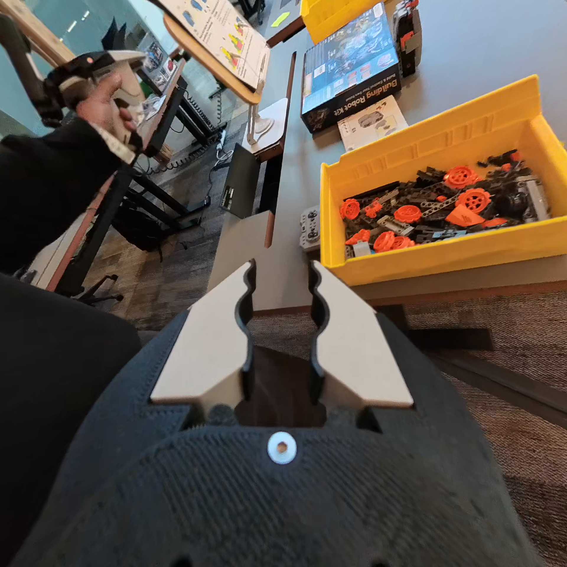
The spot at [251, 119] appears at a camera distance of 0.7 meters.
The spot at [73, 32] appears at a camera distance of 3.5 meters.
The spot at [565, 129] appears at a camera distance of 0.3 meters.
